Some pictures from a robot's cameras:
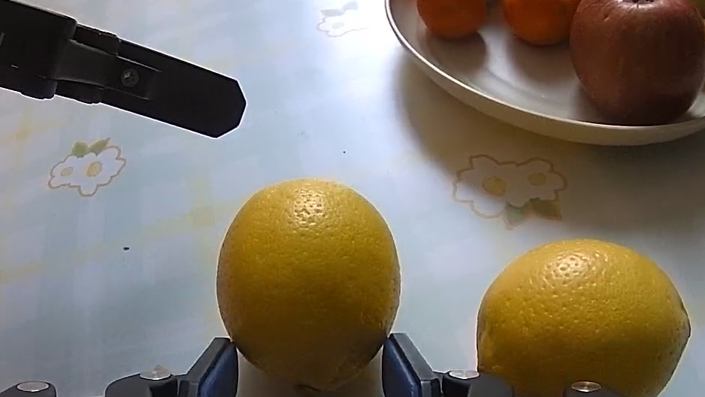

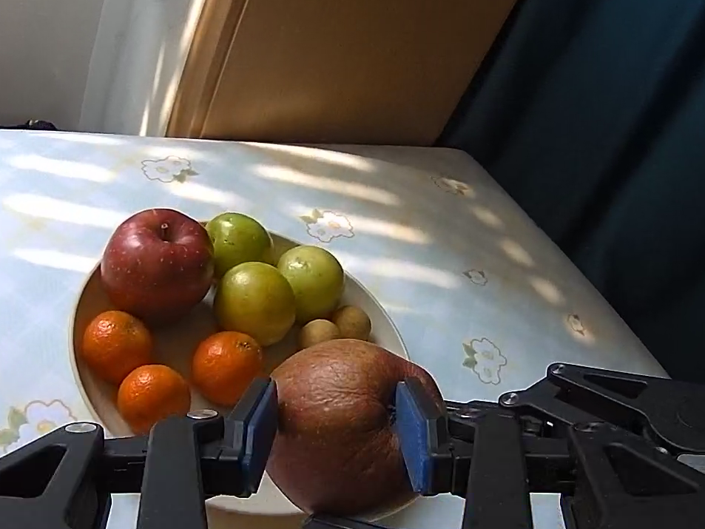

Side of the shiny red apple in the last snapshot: left.
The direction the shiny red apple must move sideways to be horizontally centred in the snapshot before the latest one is left.
